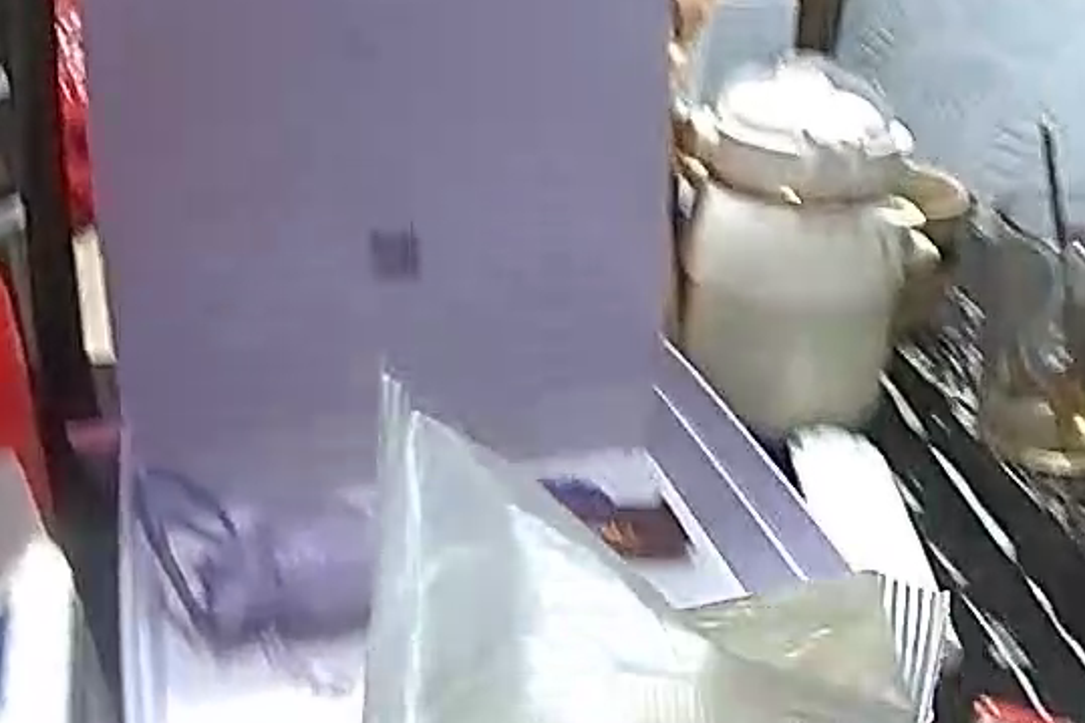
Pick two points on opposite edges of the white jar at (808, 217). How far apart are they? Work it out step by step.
Real size ≈ 15.7 cm
Edges: (804, 426), (812, 58)
Size in the image = √((812 - 804)² + (426 - 58)²) = 368 px
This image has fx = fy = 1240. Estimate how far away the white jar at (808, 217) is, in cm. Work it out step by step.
Depth = focal length × real size / size in the image = 1240 × 15.7 / 368 = 52.9 cm
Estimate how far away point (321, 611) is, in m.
0.408
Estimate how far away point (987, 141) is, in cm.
86.4
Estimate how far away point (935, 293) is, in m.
0.648
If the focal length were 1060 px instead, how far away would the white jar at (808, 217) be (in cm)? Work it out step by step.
Depth = focal length × real size / size in the image = 1060 × 15.7 / 368 = 45.2 cm
